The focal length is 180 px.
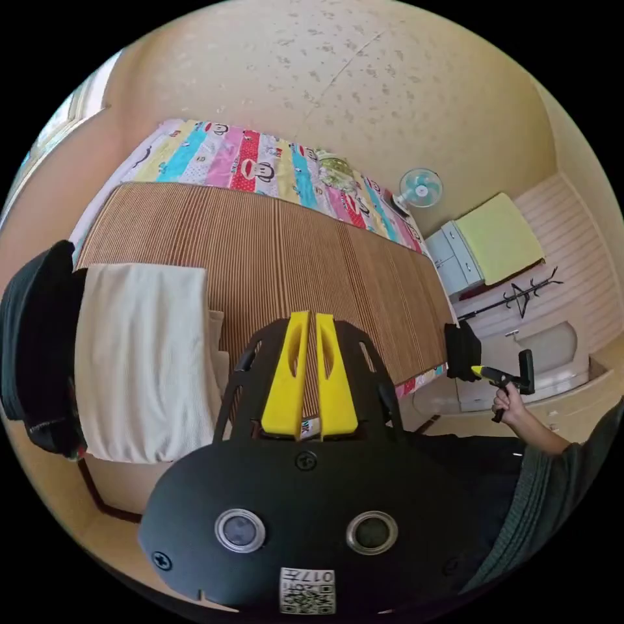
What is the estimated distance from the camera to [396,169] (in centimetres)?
134.4

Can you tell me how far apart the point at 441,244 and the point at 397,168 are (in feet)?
4.875

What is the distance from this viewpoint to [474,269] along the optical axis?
6.049 feet

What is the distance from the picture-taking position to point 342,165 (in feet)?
3.609

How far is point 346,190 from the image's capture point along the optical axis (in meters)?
1.073

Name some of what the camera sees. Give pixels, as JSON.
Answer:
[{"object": "ribbed bamboo mat", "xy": [292, 259]}, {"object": "cream folded garment", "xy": [143, 357]}]

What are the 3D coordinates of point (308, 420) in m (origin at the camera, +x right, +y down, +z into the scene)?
(-0.021, 0.318, 0.519)

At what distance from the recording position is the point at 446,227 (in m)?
2.151

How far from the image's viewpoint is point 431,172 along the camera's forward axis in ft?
3.642

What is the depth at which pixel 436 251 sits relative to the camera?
7.656 ft

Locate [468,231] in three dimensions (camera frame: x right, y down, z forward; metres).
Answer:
(2.238, -1.266, 1.925)

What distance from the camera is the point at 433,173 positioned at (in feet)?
3.626
